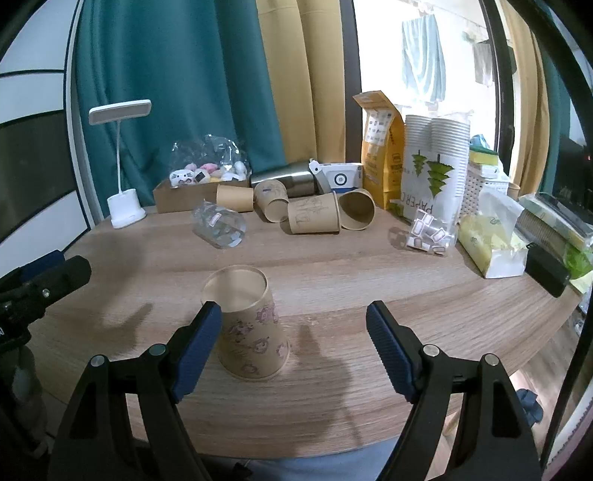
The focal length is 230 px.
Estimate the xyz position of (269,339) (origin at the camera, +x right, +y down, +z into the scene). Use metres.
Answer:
(-0.020, 0.074, 0.161)

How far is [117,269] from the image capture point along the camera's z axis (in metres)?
0.313

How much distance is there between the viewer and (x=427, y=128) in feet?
1.049

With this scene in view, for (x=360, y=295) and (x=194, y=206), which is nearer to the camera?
(x=360, y=295)

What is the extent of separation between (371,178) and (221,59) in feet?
1.699

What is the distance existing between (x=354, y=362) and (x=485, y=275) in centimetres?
23.5

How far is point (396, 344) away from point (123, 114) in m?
0.590

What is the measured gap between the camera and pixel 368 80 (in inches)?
46.07

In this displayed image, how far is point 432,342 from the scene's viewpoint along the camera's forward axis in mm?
186

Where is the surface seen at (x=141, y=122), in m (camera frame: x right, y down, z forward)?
(-0.439, -0.337, 0.481)

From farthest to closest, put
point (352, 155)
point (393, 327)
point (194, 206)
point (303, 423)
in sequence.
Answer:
1. point (352, 155)
2. point (194, 206)
3. point (303, 423)
4. point (393, 327)

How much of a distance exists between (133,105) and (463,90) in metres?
1.802

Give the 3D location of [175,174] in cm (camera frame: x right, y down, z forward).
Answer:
(-28.9, -15.9, 48.0)

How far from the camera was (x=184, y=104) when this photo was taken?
480 millimetres

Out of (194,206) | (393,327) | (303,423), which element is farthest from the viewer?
(194,206)

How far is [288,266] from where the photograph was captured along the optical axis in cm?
31.7

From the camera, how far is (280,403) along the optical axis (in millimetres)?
151

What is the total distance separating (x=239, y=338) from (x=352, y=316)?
131 millimetres

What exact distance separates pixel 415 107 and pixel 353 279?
5.234 ft

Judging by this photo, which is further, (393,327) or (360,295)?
(360,295)

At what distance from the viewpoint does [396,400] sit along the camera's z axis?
14.2cm

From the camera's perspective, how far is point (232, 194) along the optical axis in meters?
0.465

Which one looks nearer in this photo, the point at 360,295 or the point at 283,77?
the point at 360,295
